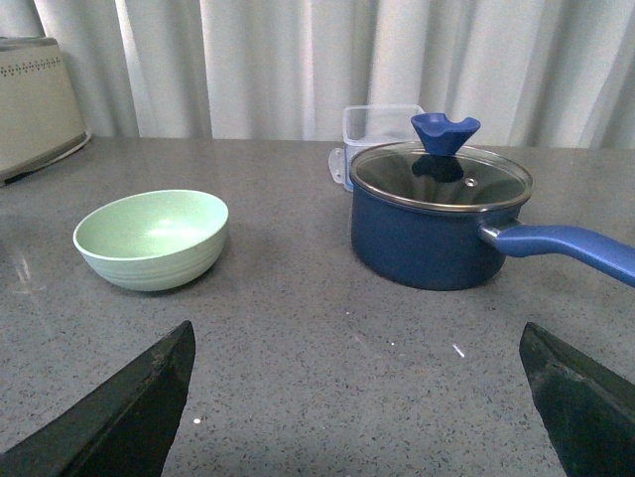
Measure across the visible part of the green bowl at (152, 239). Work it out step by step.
Physical size ≈ 11.7 cm
Opposite edges: (82, 255), (225, 227)
Size in pixels = √((225 − 82)² + (255 − 227)²) = 146 px
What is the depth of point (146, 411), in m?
0.076
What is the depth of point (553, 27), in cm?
67.3
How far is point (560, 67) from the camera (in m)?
0.715
